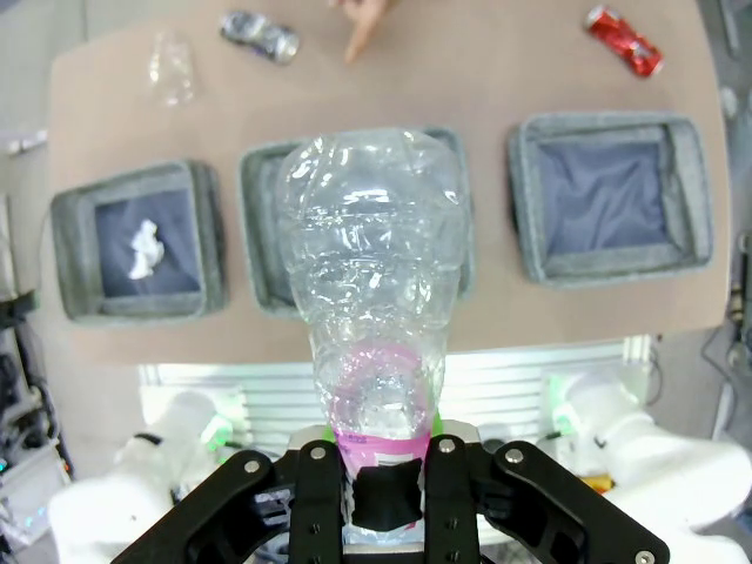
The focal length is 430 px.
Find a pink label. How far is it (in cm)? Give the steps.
Location: (385, 450)
Opposite edges: (342, 453), (424, 454)
Span in pixels = √((424 - 342)² + (454 - 453)²) = 82 px
Physical span ≈ 2.2 cm
Distance = focal length · physical span / span in pixels = 430 · 2.2 / 82 = 11.5 cm
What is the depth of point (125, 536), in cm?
44.8
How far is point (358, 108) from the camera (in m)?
0.57
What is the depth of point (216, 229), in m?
0.59
